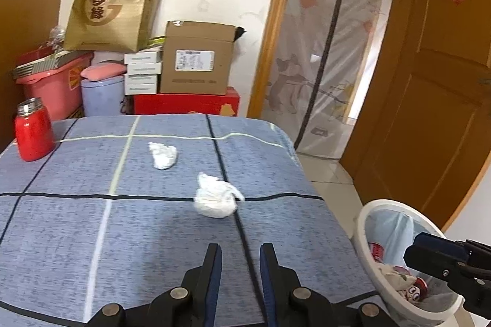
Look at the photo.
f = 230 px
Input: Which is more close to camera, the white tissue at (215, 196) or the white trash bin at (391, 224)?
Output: The white tissue
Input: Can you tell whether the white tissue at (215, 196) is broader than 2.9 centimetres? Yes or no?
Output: Yes
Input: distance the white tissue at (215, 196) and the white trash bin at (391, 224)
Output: 34.2 centimetres
